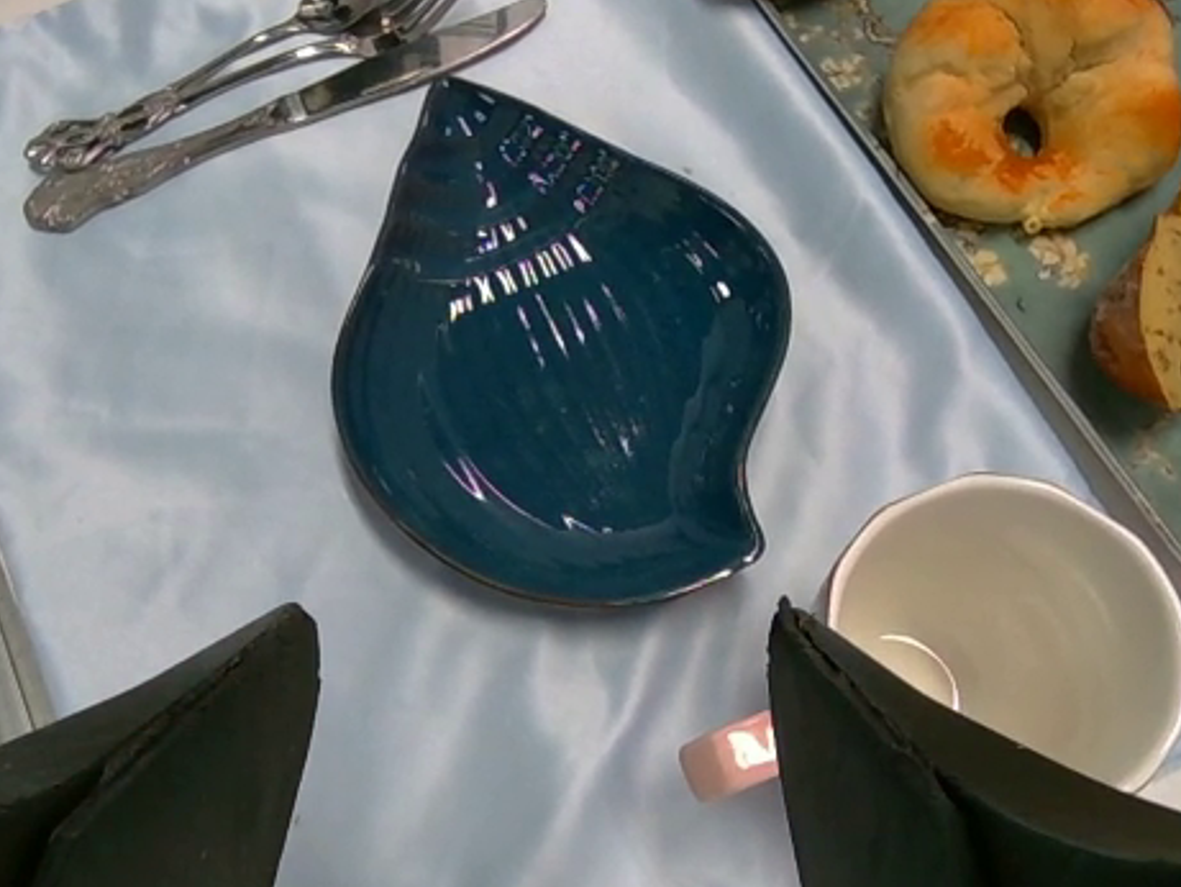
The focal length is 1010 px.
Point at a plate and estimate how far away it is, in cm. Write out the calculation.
Position in the image: (564, 337)
Edges: (358, 290), (751, 431)
Size in pixels = √((751 − 358)² + (431 − 290)²) = 418 px
Actual size ≈ 14.6 cm
Distance = focal length × actual size ÷ size in pixels = 1010 × 14.6 ÷ 418 = 35.3 cm
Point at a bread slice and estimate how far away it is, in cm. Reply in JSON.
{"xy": [1166, 319], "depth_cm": 32.3}
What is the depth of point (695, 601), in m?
0.34
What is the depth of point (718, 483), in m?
0.33
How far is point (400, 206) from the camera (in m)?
0.36
